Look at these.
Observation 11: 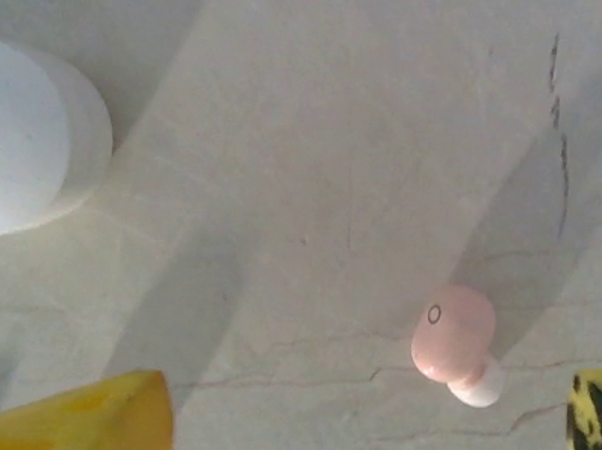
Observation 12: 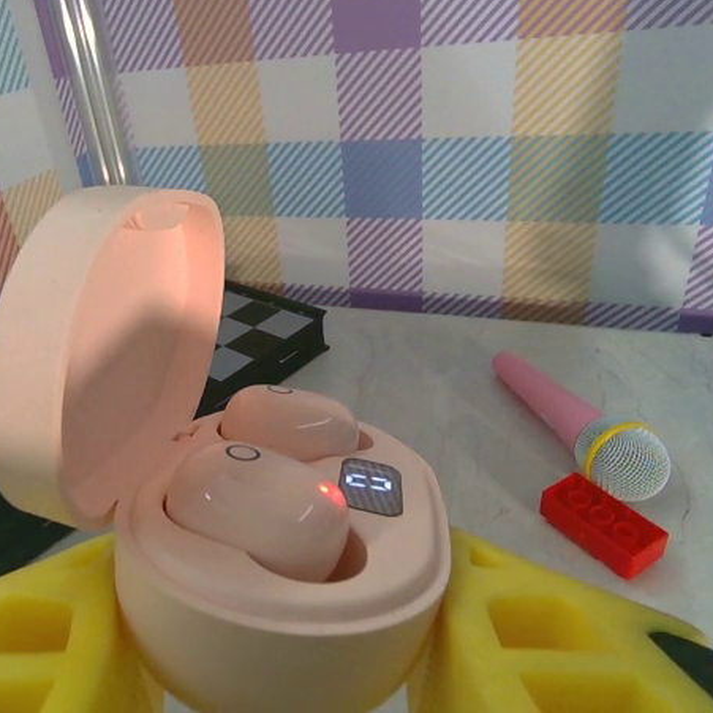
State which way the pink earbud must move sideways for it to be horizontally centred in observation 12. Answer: Right
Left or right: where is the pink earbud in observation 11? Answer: Right
